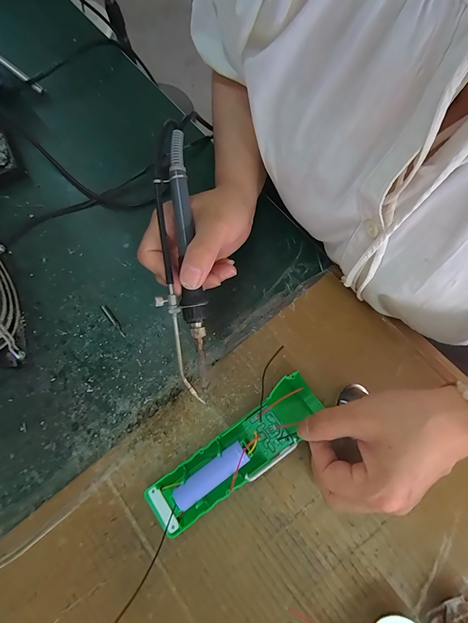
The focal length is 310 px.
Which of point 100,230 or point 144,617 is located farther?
point 100,230

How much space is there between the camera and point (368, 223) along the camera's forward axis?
0.680ft

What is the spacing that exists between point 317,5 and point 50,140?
33.3 cm

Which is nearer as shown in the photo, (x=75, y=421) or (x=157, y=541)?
(x=157, y=541)

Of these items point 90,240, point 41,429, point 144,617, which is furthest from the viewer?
point 90,240

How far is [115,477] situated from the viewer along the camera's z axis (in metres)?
0.262

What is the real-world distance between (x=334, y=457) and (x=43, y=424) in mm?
252

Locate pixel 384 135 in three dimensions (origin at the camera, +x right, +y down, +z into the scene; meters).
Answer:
(0.089, -0.104, 0.181)

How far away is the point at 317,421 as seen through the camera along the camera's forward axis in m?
0.220

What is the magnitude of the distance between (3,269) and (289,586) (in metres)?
0.376

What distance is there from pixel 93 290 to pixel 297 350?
8.46 inches

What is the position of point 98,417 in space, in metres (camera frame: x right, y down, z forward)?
(-0.125, 0.098, 0.282)

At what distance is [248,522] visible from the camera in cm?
24.9

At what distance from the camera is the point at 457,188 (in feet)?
0.533

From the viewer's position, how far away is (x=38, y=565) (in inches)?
9.56

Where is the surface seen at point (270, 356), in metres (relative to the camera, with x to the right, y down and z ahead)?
(0.034, 0.043, 0.287)

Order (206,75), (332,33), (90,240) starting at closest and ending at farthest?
(332,33) → (90,240) → (206,75)

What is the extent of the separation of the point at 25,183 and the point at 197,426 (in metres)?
0.318

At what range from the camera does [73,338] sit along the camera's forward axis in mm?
301

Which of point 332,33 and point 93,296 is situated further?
point 93,296

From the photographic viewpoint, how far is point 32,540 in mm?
247

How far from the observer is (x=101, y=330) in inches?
11.98

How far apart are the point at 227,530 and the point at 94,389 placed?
168 millimetres
